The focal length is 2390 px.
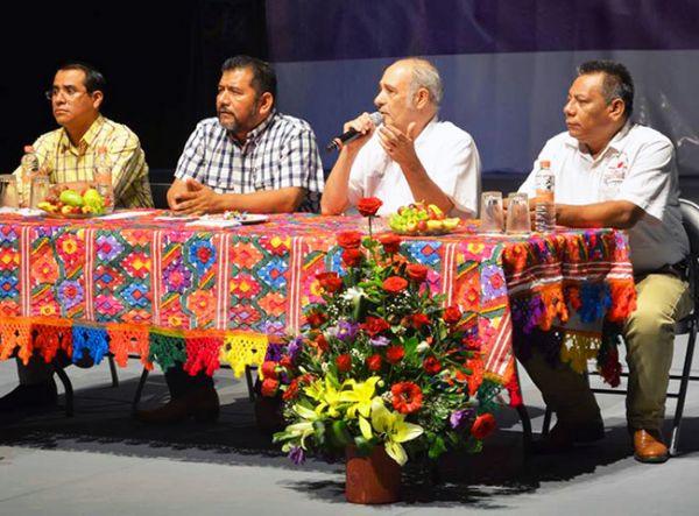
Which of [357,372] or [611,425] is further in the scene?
[611,425]

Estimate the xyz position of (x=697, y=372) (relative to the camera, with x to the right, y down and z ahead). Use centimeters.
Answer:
(144, 47, 992)

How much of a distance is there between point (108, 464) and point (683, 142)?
6338mm

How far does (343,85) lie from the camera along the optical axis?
47.1 feet

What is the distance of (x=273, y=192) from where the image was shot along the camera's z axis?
28.8 ft

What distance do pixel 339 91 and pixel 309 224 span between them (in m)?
6.52

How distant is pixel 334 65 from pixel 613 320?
23.1 feet

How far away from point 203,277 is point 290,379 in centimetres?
73

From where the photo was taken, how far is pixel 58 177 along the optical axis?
9.48 metres

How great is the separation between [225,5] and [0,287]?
703 cm

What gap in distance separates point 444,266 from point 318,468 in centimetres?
97

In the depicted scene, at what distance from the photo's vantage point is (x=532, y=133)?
45.1ft

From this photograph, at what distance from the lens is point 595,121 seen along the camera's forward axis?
7923mm

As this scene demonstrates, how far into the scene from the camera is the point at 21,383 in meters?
9.16

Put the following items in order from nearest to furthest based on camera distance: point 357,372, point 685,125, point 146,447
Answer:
point 357,372 → point 146,447 → point 685,125

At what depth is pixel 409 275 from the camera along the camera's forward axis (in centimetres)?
675

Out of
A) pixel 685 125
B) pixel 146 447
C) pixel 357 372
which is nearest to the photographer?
pixel 357 372

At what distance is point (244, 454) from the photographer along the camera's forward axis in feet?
26.0

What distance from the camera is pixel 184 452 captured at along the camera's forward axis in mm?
7978

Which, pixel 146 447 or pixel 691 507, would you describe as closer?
pixel 691 507

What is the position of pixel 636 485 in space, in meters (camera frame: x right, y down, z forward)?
(0.85, 0.68, 7.11)

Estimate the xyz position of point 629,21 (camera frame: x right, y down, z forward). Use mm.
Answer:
(1559, -1316, 13302)

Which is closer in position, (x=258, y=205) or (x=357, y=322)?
(x=357, y=322)
